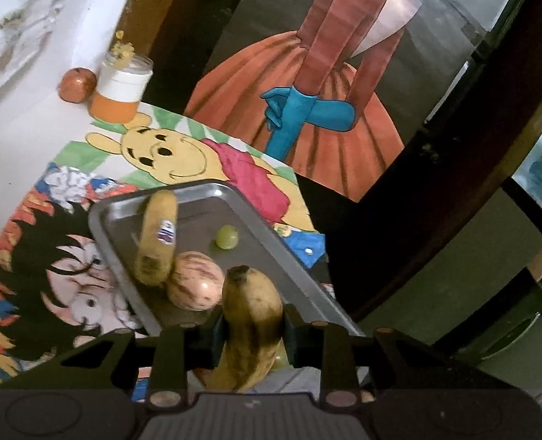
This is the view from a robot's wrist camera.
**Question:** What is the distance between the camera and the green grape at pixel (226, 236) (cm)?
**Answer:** Close to 31.2 cm.

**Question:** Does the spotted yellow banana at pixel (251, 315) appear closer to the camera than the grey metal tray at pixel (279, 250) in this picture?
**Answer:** Yes.

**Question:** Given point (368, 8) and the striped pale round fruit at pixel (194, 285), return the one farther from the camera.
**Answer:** Probably point (368, 8).

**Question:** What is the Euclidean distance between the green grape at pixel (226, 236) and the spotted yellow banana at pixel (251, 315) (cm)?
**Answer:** That's roughly 19.3 cm.

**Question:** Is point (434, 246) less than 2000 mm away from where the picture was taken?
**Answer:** Yes.

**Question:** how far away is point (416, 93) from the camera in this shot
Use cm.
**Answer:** I'd estimate 69.7 cm.

